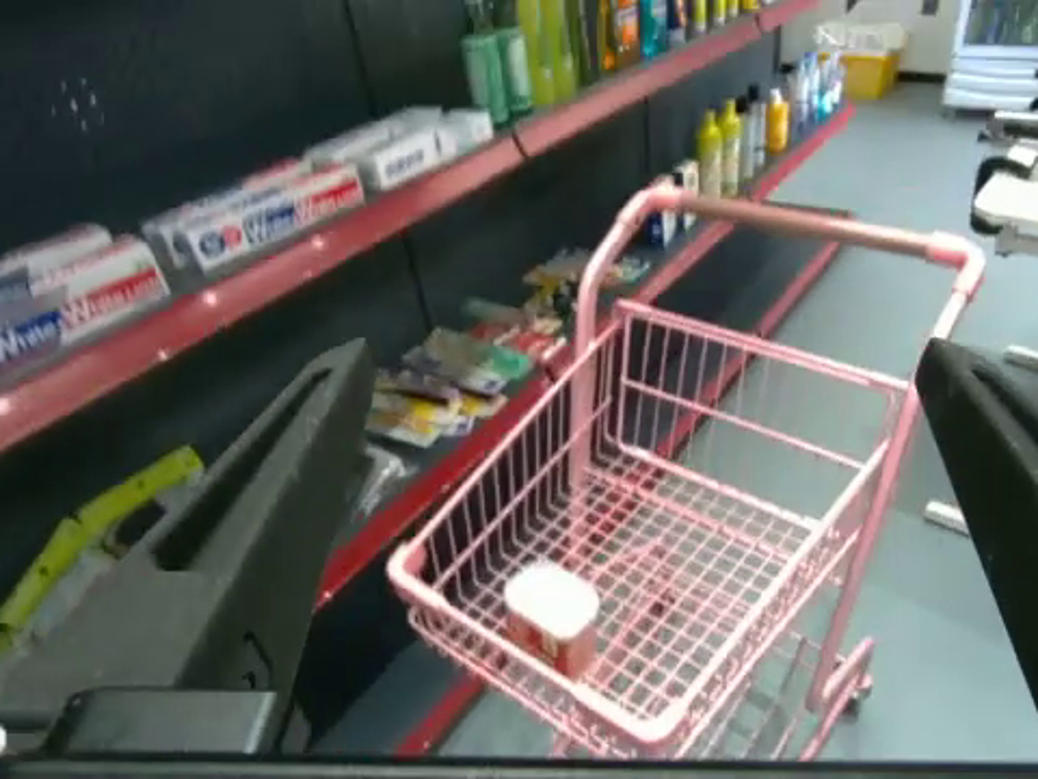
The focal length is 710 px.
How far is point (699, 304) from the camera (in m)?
1.996
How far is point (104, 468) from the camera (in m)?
0.972
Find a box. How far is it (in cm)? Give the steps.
Location: (225, 236)
Endpoints: (177, 256), (358, 180)
Size in the image = sqrt((358 - 177)^2 + (256 - 180)^2) = 196 px
Real size: about 22.5 cm
Depth = focal length * real size / size in the image = 710 * 22.5 / 196 = 81.5 cm
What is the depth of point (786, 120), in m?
1.986
